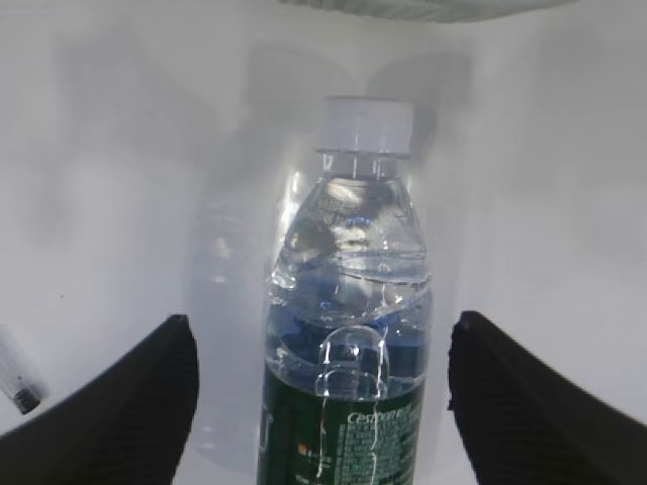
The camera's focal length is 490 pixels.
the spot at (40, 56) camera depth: 19.1 cm
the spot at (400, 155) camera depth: 20.1 cm
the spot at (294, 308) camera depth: 16.8 cm
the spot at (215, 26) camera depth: 18.9 cm
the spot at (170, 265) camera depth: 20.9 cm
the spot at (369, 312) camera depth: 15.9 cm
